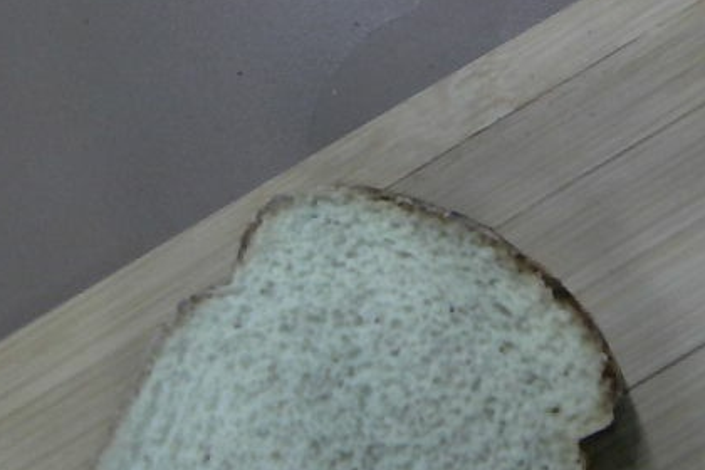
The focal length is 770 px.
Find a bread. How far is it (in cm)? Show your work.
Position in the image: (385, 373)
Edge pixels: (150, 370), (616, 370)
Size in the image = 616 - 150 = 466 px
Actual size ≈ 10.3 cm
Depth = focal length · actual size / size in the image = 770 · 10.3 / 466 = 17.0 cm
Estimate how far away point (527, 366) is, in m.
0.16
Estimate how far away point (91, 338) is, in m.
0.20
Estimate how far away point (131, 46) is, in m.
0.24
